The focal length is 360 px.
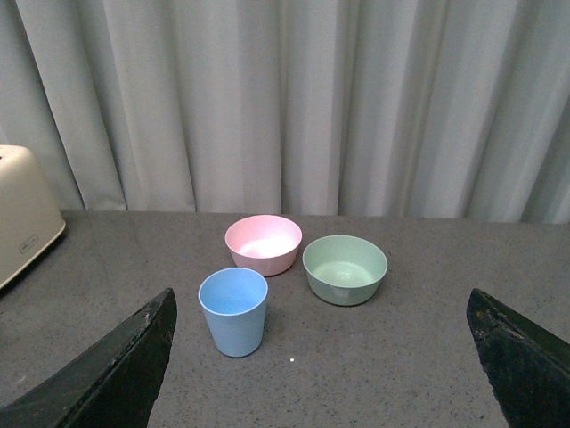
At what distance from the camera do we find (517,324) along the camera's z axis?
8.2cm

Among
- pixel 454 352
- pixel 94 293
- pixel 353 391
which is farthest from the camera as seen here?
pixel 94 293

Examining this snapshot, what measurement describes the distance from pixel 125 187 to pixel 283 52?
1.315ft

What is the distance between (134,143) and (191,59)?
6.96 inches

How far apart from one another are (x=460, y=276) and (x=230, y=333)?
36.4cm

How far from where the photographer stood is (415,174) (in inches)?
27.66

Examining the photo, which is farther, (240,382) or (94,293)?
(94,293)

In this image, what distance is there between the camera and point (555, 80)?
0.556 m

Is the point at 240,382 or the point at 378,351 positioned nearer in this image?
the point at 240,382

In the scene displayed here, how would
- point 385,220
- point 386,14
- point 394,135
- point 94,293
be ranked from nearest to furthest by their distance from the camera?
point 94,293, point 386,14, point 394,135, point 385,220

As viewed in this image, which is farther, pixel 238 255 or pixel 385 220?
pixel 385 220

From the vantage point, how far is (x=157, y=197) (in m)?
0.693

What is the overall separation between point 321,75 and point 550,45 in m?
0.356

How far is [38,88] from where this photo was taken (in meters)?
0.593

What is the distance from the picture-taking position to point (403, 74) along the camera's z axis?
22.53 inches

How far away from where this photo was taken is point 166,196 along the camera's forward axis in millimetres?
693

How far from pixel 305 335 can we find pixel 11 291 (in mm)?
437

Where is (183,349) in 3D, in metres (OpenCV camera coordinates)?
(-0.122, 0.158, 0.424)

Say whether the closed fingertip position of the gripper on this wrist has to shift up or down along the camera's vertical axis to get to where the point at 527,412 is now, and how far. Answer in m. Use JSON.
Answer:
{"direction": "down", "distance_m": 0.021}

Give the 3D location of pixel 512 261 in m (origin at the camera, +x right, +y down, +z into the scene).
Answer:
(0.370, 0.071, 0.573)

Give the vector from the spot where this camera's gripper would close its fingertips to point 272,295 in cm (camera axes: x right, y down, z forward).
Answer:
(-2.6, 8.7, 40.3)

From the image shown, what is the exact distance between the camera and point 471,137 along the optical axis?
24.46 inches

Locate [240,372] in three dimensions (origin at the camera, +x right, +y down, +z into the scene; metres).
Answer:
(-0.050, 0.173, 0.397)

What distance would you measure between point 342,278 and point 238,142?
0.982 ft

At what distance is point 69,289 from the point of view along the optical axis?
1.703 ft

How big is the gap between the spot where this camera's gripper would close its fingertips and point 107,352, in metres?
0.053

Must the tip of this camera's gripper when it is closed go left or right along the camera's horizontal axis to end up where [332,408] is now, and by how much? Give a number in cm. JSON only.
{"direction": "right", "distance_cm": 4.0}
